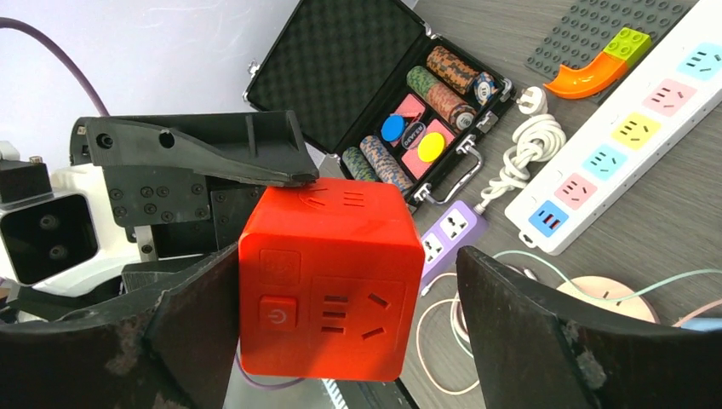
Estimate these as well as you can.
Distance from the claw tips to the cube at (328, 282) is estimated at 1.3 in.
